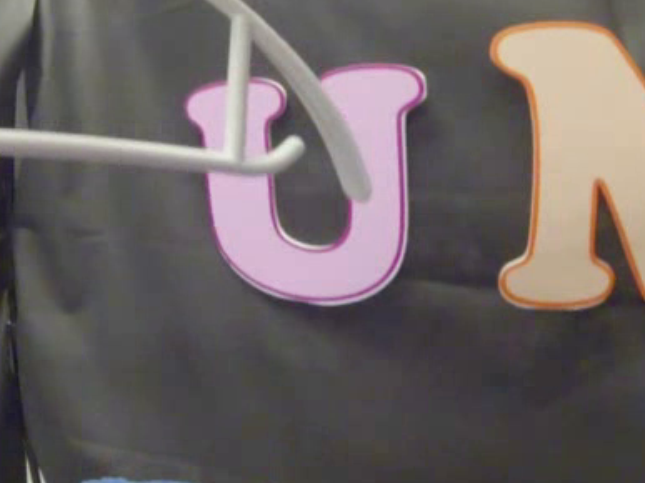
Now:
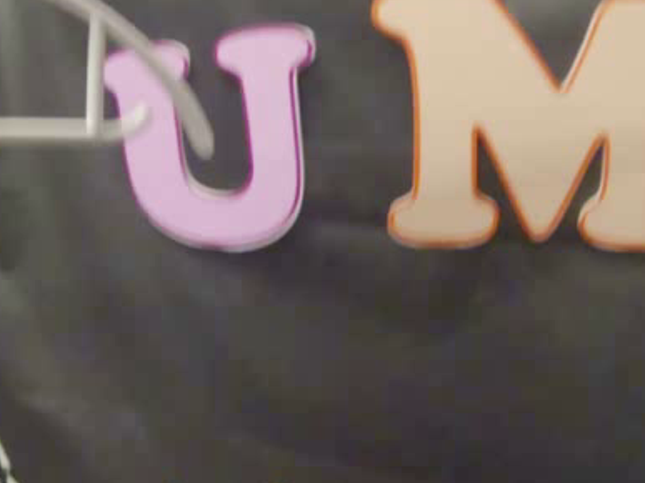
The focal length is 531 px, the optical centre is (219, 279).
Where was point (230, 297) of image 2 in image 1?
[315, 354]
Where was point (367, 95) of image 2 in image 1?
[479, 144]
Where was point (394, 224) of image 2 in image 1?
[505, 284]
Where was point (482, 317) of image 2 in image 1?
[585, 386]
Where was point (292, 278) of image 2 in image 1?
[386, 340]
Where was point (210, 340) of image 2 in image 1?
[290, 400]
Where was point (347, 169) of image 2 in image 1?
[456, 221]
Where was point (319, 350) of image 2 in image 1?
[408, 417]
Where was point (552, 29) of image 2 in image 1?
out of view
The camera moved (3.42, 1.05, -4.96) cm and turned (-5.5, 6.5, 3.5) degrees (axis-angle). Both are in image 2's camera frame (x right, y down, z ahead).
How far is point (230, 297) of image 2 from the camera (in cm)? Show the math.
In image 1: (315, 354)
Lens distortion: too large to triangulate
Depth ≈ 66.4 cm
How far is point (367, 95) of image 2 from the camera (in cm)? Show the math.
In image 1: (479, 144)
Lens distortion: too large to triangulate
Depth ≈ 50.3 cm
